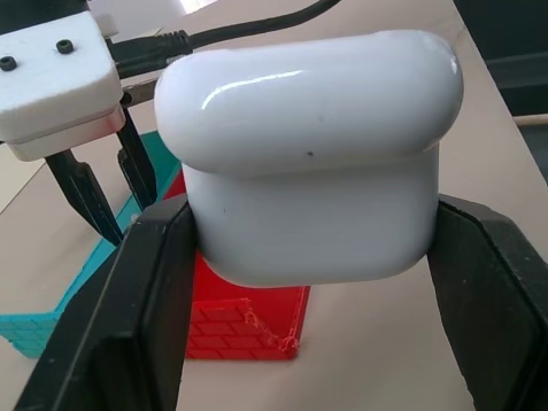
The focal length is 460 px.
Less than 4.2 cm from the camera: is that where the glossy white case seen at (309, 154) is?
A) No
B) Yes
A) No
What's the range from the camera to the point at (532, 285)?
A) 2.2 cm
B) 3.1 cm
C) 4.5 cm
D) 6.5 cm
D) 6.5 cm
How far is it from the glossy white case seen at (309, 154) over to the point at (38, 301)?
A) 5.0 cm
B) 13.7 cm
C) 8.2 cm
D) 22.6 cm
D) 22.6 cm
